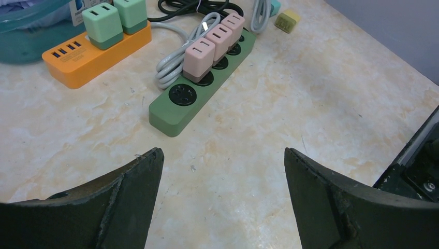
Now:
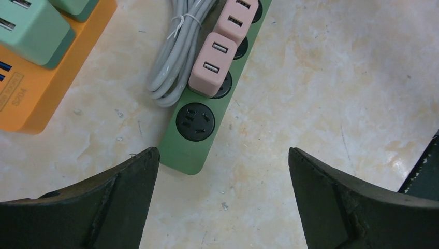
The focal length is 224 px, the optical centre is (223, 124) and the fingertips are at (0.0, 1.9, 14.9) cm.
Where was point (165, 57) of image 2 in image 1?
[171, 52]
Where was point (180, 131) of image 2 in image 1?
[170, 97]
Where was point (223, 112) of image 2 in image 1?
[205, 101]
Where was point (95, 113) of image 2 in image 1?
[116, 86]
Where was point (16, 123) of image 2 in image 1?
[69, 69]
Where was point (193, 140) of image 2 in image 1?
[177, 104]
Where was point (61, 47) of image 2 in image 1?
[113, 39]
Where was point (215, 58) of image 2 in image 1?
[200, 47]
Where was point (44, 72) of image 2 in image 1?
[97, 50]
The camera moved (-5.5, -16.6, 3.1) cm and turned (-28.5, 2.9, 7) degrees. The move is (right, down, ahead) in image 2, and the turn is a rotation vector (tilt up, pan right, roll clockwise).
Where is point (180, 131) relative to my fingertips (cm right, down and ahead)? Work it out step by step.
Same point in image 1: (170, 97)
Lens distortion: small
Without the rotation = (170, 97) rotated by (28.5, -2.9, -7) degrees = (134, -26)
Parallax in y = -26 - 131 = -157 px
Pixels from centre = -26 - 124 = -150 px
Depth = (focal length * move down - pixels from centre * move ahead) / parallax = (224 * (-16.6) - (-150) * 3.1) / (-157) = (-3718.4 - (-465)) / (-157) = -3253.4 / (-157) = 20.7 cm
Right of the camera = (x - centre x) * depth / focal length = (180 - 223) * 20.7 / 224 = -4.0 cm
Down from the camera = (y - centre y) * depth / focal length = (131 - 124) * 20.7 / 224 = 0.6 cm
Offset = (right, down, depth) - fingertips = (-4.0, 0.6, 20.7) - (0.0, 1.9, 14.9) = (-4.0, -1.3, 5.8) cm
Between the fingers? no
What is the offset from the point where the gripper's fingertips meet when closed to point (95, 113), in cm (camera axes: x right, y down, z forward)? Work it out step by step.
Same point in image 1: (116, 86)
Lens distortion: small
Without the rotation = (116, 86) rotated by (28.5, -2.9, -7) degrees = (61, -35)
Parallax in y = -35 - 113 = -148 px
Pixels from centre = -35 - 124 = -159 px
Depth = (focal length * move down - pixels from centre * move ahead) / parallax = (224 * (-16.6) - (-159) * 3.1) / (-148) = (-3718.4 - (-492.9)) / (-148) = -3225.5 / (-148) = 21.8 cm
Right of the camera = (x - centre x) * depth / focal length = (95 - 223) * 21.8 / 224 = -12.5 cm
Down from the camera = (y - centre y) * depth / focal length = (113 - 124) * 21.8 / 224 = -1.1 cm
Offset = (right, down, depth) - fingertips = (-12.5, -1.1, 21.8) - (0.0, 1.9, 14.9) = (-12.5, -3.0, 6.9) cm
Between the fingers? no
